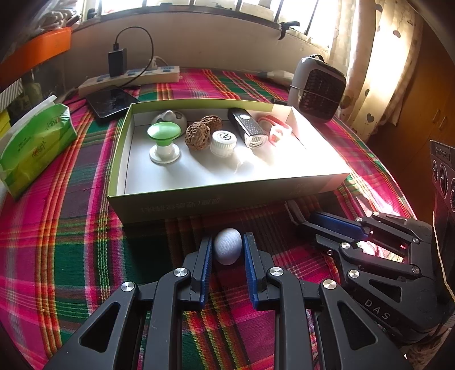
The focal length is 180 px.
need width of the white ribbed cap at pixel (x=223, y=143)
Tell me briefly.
Looks like 2.6 cm.
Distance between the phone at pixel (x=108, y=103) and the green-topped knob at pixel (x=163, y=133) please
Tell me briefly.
I get 18.6 cm.
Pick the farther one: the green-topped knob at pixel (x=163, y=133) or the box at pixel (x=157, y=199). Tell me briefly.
The green-topped knob is the more distant one.
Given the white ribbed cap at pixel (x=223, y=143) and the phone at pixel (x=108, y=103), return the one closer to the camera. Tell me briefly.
The white ribbed cap is closest.
